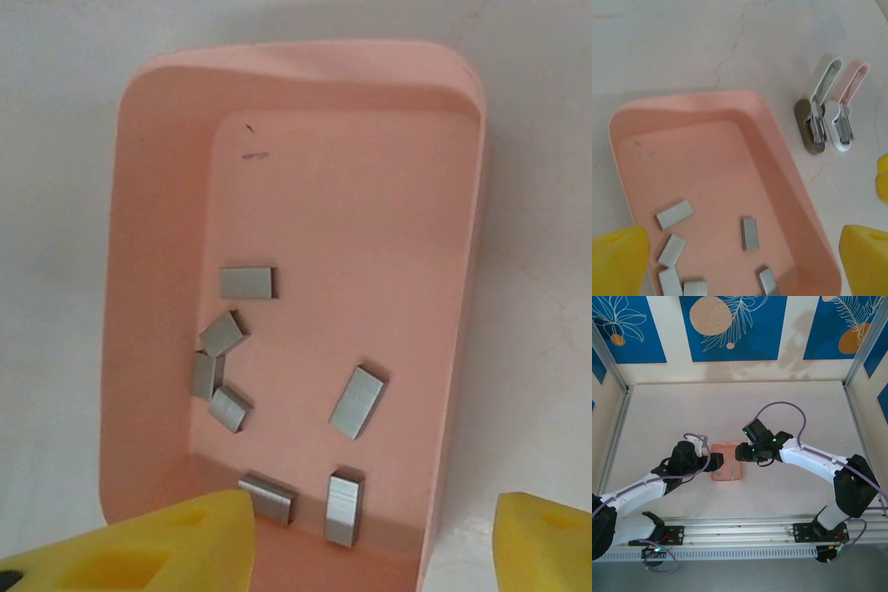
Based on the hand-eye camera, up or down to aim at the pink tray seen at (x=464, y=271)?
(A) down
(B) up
(B) up
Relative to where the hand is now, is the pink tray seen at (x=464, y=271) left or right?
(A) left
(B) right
(B) right
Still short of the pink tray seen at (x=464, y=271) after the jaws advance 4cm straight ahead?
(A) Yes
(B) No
(A) Yes
